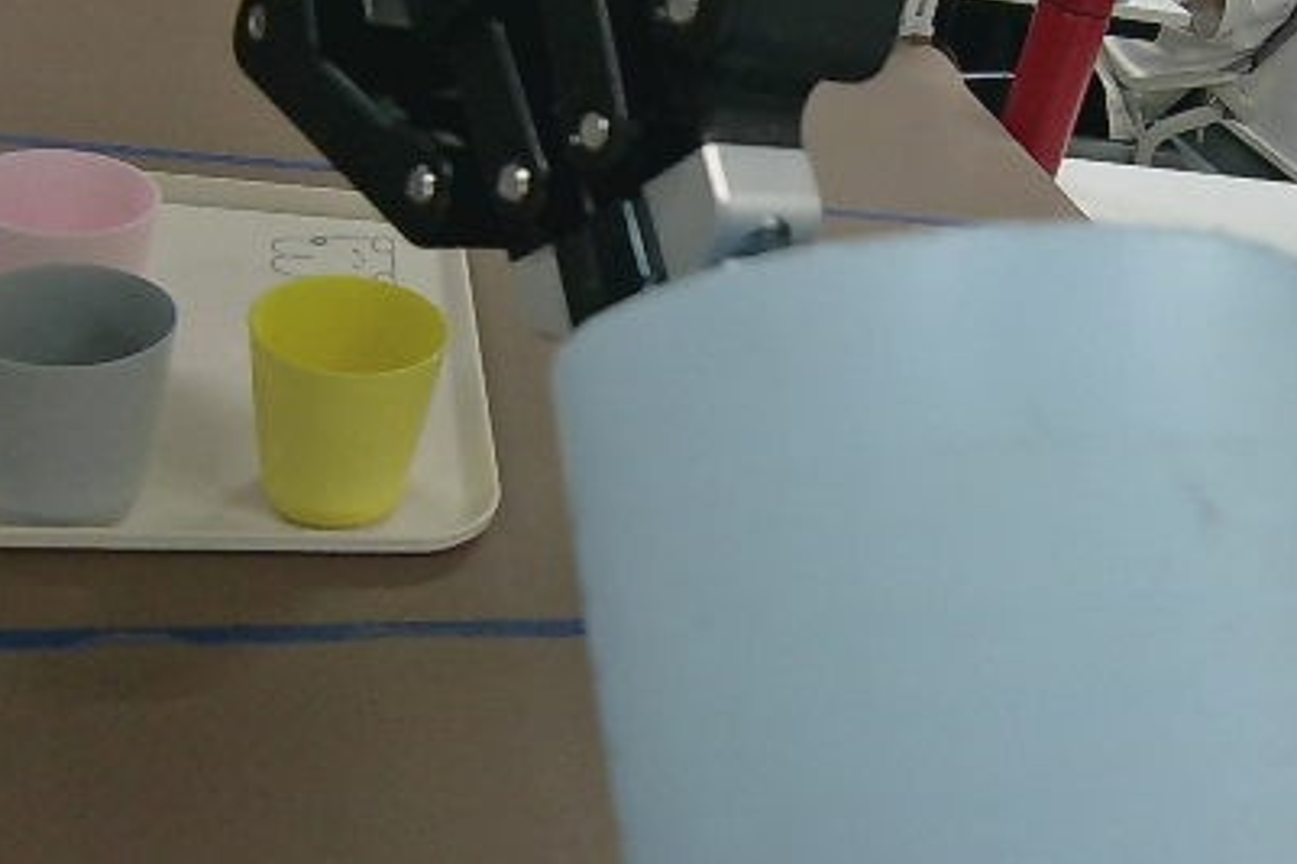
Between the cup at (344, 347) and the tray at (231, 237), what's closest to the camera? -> cup
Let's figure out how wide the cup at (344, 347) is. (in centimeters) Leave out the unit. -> 7
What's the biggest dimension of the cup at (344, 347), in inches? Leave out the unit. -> 4
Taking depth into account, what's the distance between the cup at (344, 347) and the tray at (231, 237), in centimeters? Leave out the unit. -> 21
